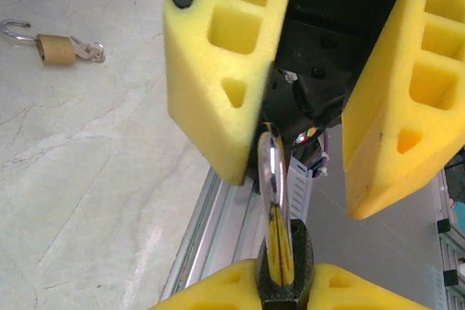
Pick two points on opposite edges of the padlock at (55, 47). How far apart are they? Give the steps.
True size ≈ 2.4 cm
Edges: (55, 36), (55, 64)
Apparent size = 64 − 36 = 28 px
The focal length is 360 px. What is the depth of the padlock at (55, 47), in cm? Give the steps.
Distance from the camera = focal length × true size / apparent size = 360 × 2.4 / 28 = 30.9 cm
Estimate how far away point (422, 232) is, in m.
0.689
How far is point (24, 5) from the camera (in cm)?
30.7
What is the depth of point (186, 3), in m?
0.074
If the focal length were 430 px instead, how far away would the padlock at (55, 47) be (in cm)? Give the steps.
Distance from the camera = focal length × true size / apparent size = 430 × 2.4 / 28 = 36.9 cm
